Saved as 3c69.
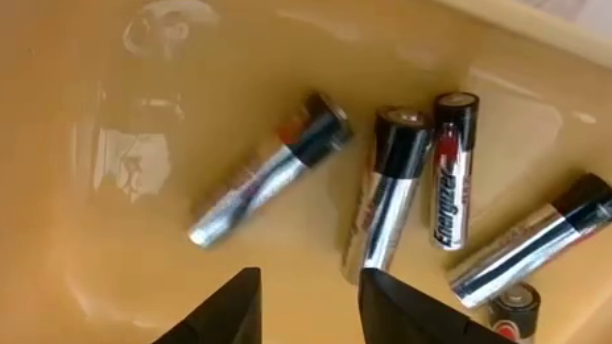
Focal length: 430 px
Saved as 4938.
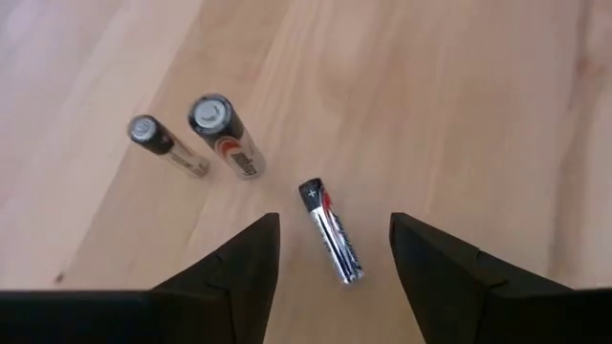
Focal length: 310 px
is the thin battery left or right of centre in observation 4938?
left
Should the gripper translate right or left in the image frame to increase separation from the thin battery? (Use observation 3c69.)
left
